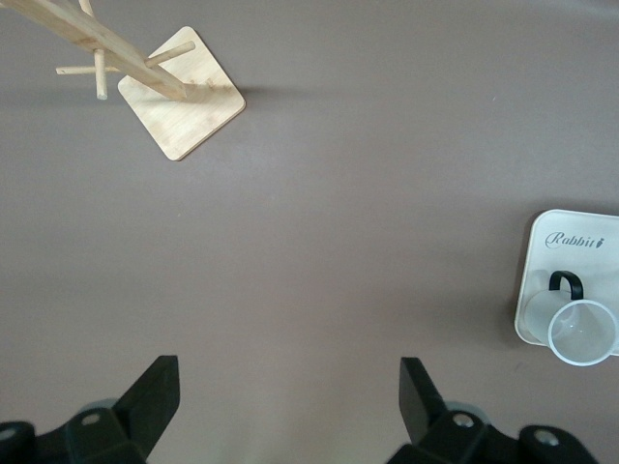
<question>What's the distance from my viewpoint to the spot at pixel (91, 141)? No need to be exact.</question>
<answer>Looking through the camera, the spot at pixel (91, 141) is about 64 cm away.</answer>
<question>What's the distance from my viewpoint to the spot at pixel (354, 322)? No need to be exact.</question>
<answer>Looking through the camera, the spot at pixel (354, 322) is about 64 cm away.</answer>
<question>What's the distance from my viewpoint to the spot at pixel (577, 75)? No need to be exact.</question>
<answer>Looking through the camera, the spot at pixel (577, 75) is about 57 cm away.</answer>
